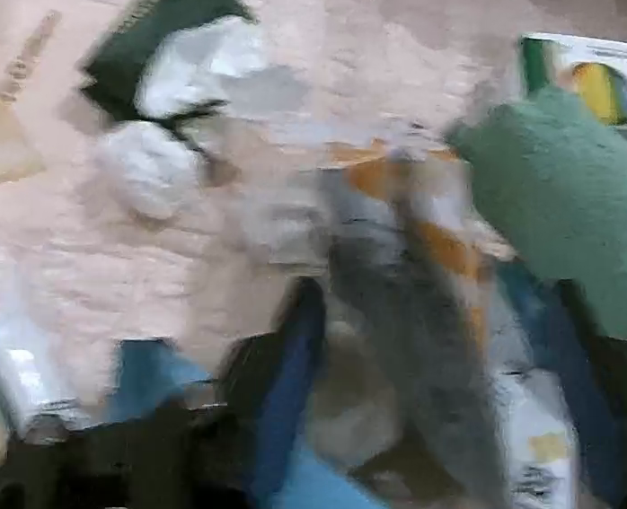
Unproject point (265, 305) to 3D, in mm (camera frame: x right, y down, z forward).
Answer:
(-17, 18, 191)

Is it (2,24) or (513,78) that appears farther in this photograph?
(2,24)

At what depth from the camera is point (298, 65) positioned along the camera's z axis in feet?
0.764

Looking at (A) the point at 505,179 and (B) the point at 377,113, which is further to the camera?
(B) the point at 377,113

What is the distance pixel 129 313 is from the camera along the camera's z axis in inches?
7.44

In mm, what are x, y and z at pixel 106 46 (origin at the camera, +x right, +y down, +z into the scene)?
(-90, -81, 208)

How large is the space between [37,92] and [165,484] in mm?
218

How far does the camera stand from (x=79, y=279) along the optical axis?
194 millimetres

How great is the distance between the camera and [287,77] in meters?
0.185

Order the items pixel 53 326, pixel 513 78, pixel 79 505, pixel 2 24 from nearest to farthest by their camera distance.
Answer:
1. pixel 79 505
2. pixel 53 326
3. pixel 513 78
4. pixel 2 24

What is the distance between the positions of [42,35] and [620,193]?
0.266 meters

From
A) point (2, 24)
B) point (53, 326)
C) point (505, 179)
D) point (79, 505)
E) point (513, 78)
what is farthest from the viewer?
point (2, 24)

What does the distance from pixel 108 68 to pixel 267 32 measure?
76mm

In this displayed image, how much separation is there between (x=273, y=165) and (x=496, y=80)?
104 mm

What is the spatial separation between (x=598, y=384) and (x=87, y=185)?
19.5 cm

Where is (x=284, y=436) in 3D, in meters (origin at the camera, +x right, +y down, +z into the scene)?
(-0.006, 0.032, 0.094)

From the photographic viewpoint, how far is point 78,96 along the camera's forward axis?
9.00 inches

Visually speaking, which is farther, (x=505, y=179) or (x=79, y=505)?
(x=505, y=179)

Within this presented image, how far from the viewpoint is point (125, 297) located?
0.191 metres

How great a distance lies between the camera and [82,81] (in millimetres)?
232

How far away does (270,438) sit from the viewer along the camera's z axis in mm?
88

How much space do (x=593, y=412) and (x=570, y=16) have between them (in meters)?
0.237

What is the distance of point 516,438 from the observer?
0.143 metres
